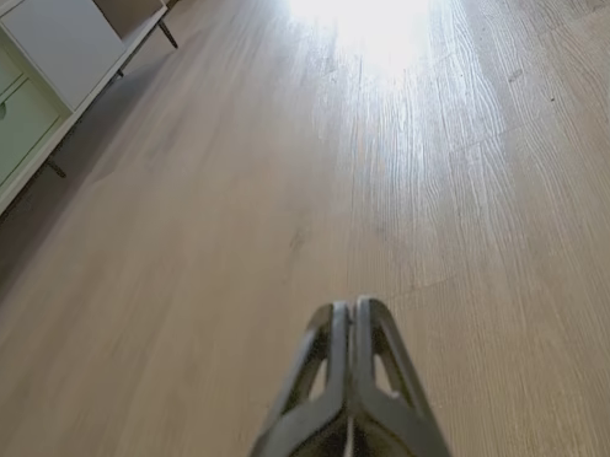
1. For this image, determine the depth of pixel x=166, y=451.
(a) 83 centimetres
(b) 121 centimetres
(a)
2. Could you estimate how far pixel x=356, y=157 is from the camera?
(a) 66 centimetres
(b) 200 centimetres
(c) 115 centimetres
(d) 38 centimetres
(c)
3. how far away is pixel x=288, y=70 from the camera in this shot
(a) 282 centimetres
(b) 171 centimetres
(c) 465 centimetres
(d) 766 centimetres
(b)
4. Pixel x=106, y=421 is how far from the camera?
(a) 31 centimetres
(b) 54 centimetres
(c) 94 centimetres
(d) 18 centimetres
(c)
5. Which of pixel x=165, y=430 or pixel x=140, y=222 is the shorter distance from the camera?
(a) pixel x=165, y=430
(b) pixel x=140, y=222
(a)
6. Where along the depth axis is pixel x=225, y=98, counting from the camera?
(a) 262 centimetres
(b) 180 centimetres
(b)
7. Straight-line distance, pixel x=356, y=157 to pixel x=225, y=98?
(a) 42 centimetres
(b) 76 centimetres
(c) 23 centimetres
(b)
